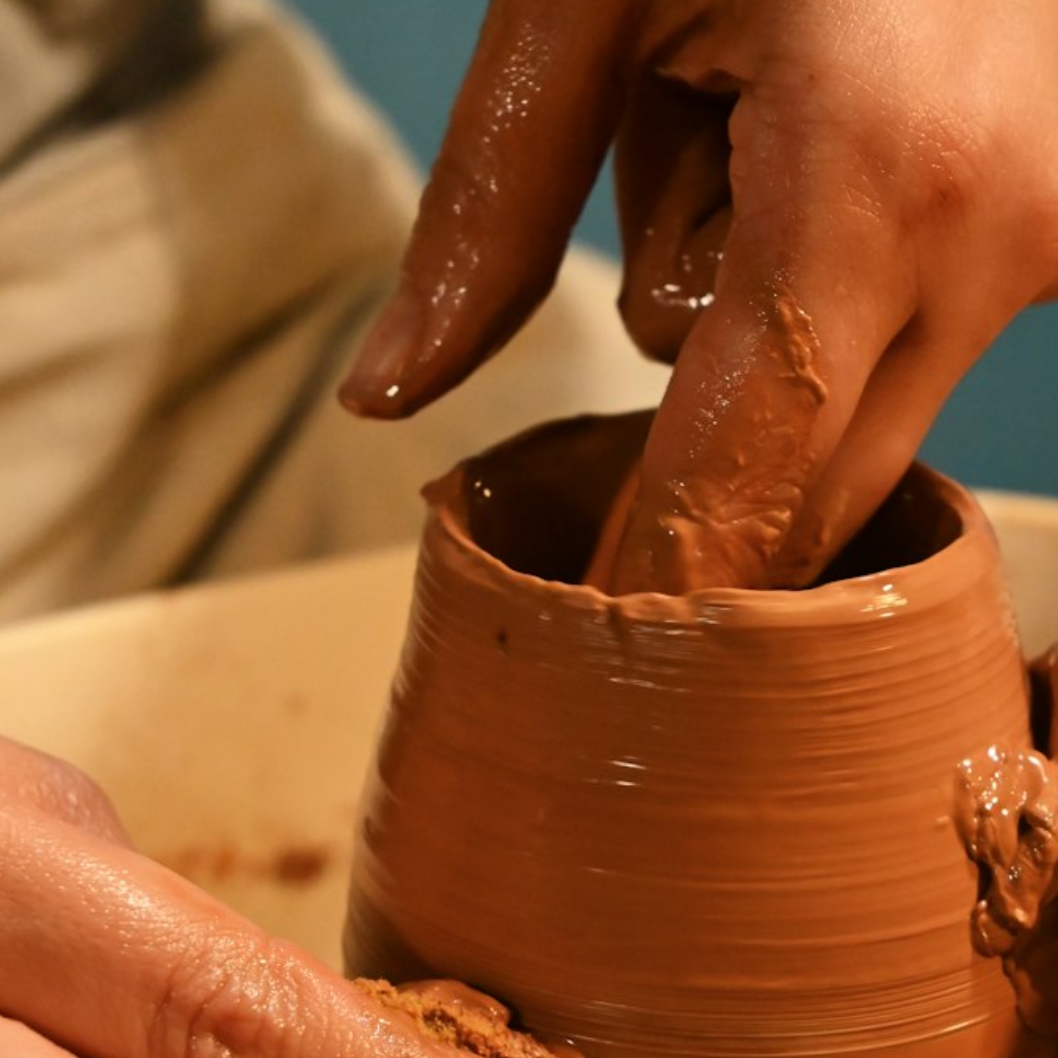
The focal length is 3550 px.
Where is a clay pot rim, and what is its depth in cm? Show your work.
Pixel: (724, 599)
Edge pixels: (425, 547), (992, 547)
Apparent size = 992 - 425 = 567 px
Physical size ≈ 7.4 cm
Depth = focal length * physical size / apparent size = 3550 * 7.4 / 567 = 46.3 cm
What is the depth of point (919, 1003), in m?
0.466
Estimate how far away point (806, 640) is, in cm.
45.7
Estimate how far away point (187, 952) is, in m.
0.453
